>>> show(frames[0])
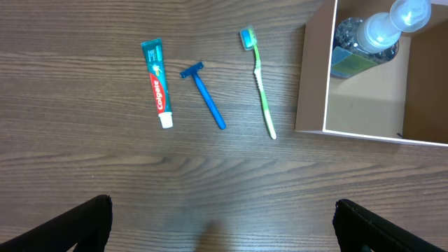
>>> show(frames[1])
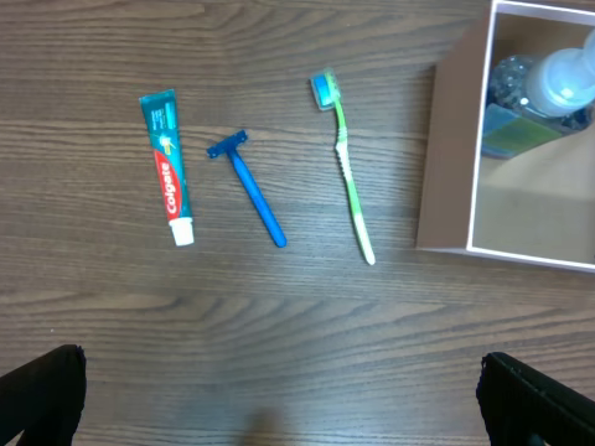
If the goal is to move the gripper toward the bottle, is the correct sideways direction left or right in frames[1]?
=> Right.
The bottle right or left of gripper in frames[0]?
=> Right.
